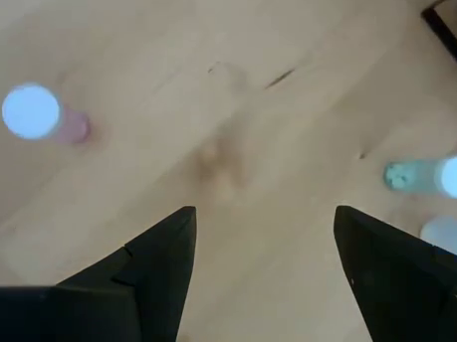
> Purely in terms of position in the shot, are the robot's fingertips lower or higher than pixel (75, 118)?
lower
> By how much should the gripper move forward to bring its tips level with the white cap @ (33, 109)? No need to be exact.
63 millimeters
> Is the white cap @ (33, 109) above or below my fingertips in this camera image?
above
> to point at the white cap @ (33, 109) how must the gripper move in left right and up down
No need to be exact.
left: 110 millimeters; up: 27 millimeters
